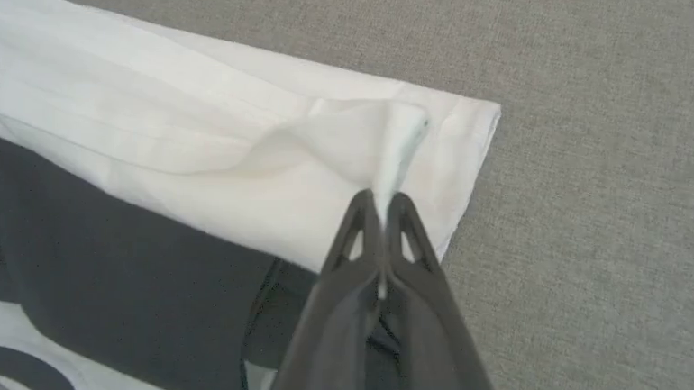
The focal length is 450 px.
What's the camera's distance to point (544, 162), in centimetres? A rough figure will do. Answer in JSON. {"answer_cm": 21}
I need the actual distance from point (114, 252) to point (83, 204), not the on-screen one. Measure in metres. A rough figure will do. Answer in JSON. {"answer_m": 0.03}
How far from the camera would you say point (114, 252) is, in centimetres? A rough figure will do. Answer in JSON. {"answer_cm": 21}
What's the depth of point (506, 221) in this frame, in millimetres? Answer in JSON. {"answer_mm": 206}
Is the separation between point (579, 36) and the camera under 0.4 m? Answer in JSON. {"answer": true}
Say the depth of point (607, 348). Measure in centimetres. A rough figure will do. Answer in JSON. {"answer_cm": 18}
